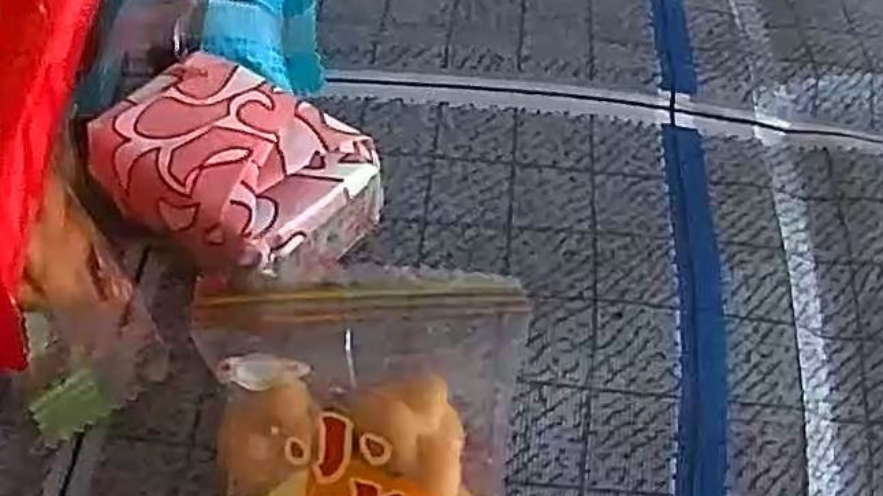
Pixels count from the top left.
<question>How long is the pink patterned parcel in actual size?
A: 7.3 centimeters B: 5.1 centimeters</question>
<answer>B</answer>
